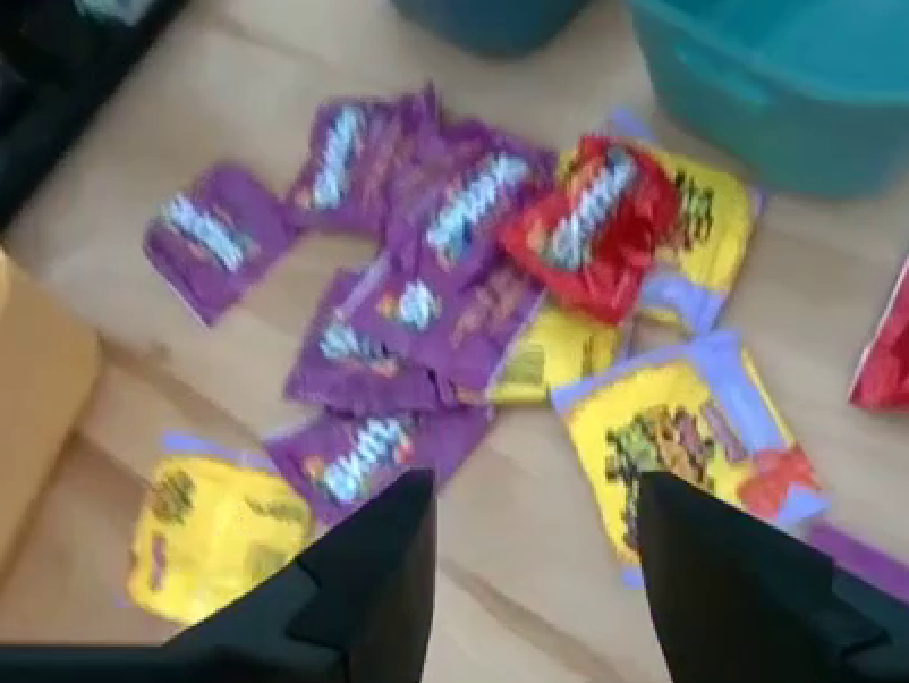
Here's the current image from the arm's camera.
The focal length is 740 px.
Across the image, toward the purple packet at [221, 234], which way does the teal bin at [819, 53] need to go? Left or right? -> left
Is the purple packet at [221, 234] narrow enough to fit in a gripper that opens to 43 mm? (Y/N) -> N
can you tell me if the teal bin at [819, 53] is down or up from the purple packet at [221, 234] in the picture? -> up
